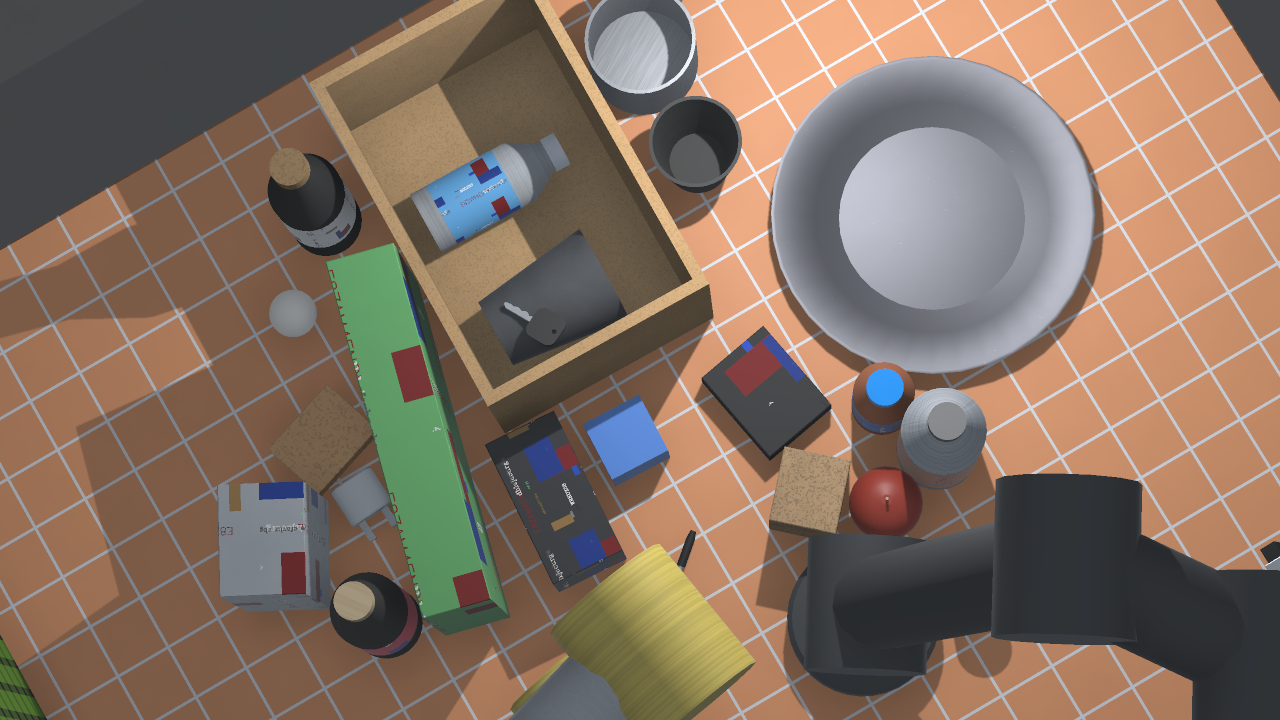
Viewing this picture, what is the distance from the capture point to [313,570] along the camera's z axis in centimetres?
282.6

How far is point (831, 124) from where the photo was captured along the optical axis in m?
2.95

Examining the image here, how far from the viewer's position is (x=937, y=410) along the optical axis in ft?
9.01

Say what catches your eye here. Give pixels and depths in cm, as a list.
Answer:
- plate (933, 214): 295.1 cm
- plug (363, 500): 292.4 cm

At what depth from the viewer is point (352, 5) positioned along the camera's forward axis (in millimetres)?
3941

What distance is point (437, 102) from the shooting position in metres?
2.98

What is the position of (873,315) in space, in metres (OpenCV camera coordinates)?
(0.195, -0.037, 2.935)

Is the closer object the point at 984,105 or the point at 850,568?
the point at 850,568

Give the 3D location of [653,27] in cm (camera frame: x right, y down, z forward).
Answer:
(1.1, -28.2, 298.4)

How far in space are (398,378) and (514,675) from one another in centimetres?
30.4

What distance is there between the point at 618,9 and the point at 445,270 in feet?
0.86

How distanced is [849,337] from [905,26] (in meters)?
0.28

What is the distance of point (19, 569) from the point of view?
294.3 cm

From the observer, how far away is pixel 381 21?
3937mm

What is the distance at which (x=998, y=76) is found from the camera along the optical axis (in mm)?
2947

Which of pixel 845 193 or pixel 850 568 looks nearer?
pixel 850 568

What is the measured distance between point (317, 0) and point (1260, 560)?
1473 mm
